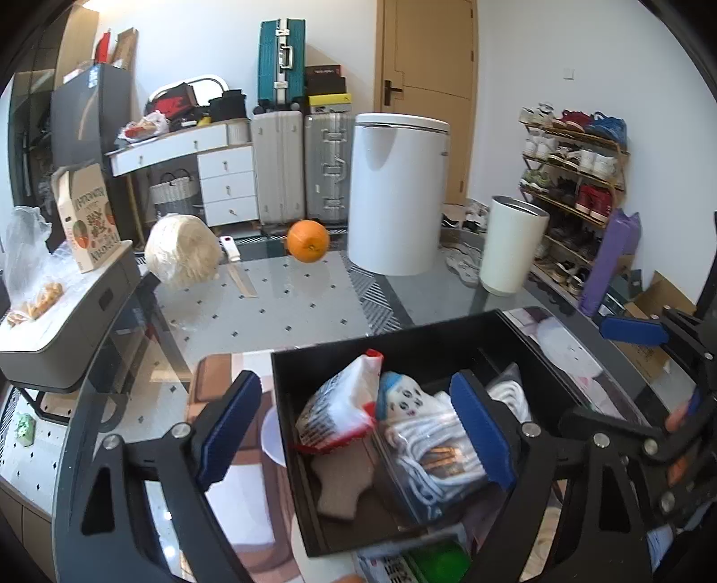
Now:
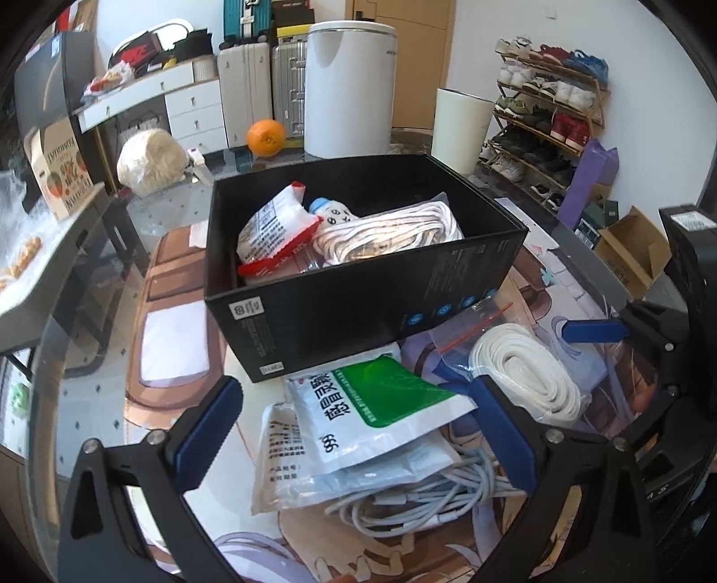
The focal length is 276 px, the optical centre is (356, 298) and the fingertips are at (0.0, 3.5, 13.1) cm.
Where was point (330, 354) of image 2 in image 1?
[400, 540]
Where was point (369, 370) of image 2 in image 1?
[442, 564]
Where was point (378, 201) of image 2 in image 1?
[443, 363]
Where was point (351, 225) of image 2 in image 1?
[427, 420]
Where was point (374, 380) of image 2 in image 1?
[446, 575]
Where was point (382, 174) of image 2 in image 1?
[451, 339]
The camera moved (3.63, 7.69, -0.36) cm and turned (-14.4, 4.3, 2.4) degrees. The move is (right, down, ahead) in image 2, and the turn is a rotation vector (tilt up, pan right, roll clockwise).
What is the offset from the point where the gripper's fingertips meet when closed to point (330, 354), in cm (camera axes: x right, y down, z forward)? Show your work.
Same point in image 1: (400, 540)
Lens distortion: too large to triangulate
Depth ≈ 15.6 cm
Right of the camera = (x − centre x) × depth ÷ focal length = (330 − 356) × 15.6 ÷ 276 = -1.5 cm
Down from the camera = (y − centre y) × depth ÷ focal length = (354 − 298) × 15.6 ÷ 276 = 3.2 cm
From the fingertips = (right, down, depth) − fingertips = (-1.5, 3.2, 15.6) − (0.0, 3.5, 13.1) = (-1.5, -0.3, 2.5) cm
Between the fingers? no
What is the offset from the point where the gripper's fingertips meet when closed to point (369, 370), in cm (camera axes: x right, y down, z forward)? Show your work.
Same point in image 1: (442, 564)
Lens distortion: too large to triangulate
Depth ≈ 13.4 cm
Right of the camera = (x − centre x) × depth ÷ focal length = (369 − 356) × 13.4 ÷ 276 = 0.6 cm
Down from the camera = (y − centre y) × depth ÷ focal length = (370 − 298) × 13.4 ÷ 276 = 3.5 cm
From the fingertips = (right, down, depth) − fingertips = (0.6, 3.5, 13.4) − (0.0, 3.5, 13.1) = (0.6, 0.0, 0.3) cm
Between the fingers? yes
